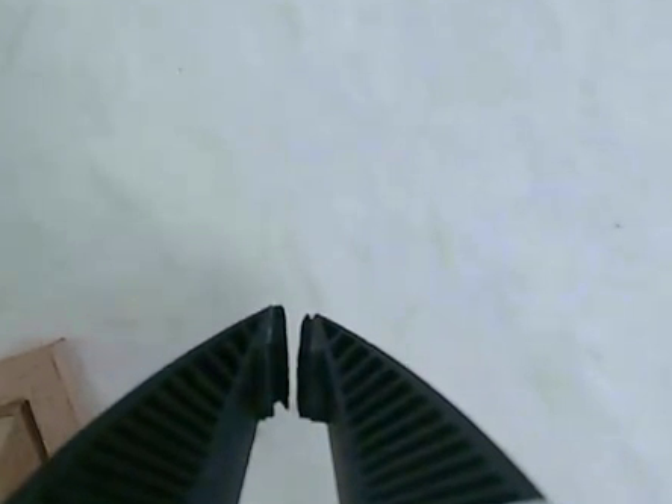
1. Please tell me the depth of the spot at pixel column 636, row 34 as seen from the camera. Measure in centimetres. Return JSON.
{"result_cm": 14.0}
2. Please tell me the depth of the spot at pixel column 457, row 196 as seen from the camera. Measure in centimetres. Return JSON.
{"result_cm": 14.8}
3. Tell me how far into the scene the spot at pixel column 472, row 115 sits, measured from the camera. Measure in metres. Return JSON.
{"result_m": 0.145}
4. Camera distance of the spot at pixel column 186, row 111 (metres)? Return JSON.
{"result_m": 0.148}
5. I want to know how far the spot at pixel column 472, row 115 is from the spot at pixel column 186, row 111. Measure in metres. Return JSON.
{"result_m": 0.062}
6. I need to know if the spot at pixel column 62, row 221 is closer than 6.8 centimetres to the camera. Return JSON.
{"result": false}
